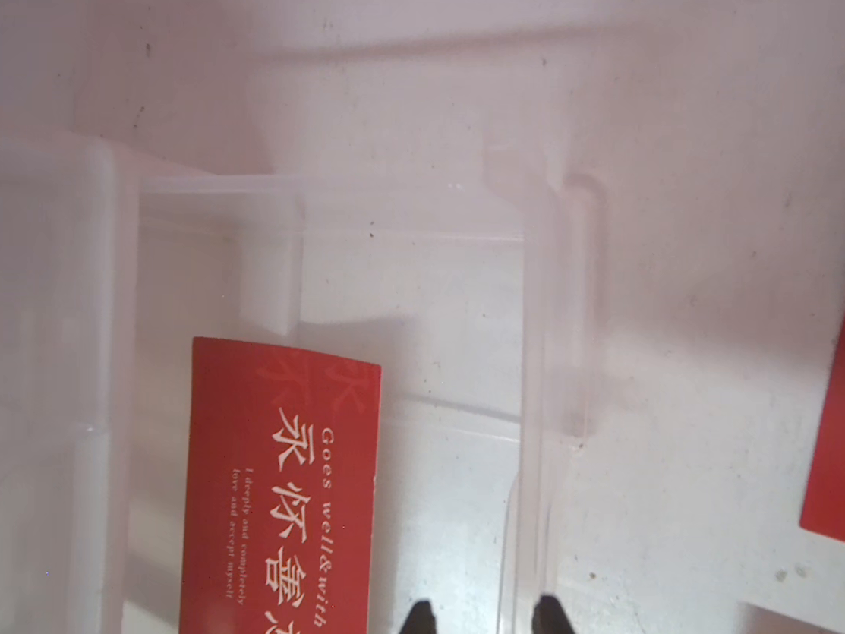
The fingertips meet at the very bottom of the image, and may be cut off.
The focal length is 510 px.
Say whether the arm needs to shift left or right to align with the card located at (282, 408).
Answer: Left, no doubt.
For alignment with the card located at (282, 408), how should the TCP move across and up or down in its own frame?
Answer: It's 7.9 cm left and 2.0 cm down in the gripper's frame.
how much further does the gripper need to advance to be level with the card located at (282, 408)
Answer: That'd be 9.8 cm.
